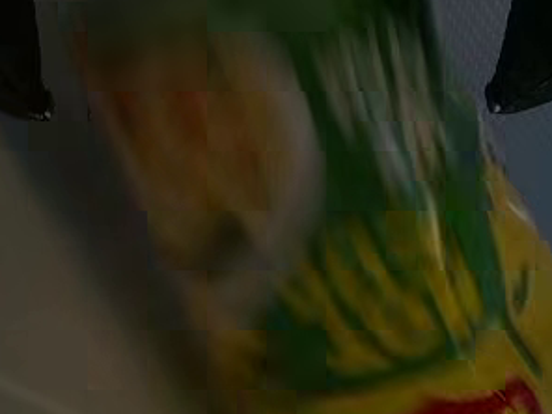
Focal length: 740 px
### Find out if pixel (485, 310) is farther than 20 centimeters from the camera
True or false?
false

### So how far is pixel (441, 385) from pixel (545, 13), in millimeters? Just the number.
54

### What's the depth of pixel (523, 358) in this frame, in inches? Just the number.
4.5

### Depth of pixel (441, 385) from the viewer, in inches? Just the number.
4.3

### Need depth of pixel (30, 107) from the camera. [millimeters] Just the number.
97

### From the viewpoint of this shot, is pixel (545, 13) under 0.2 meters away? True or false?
true

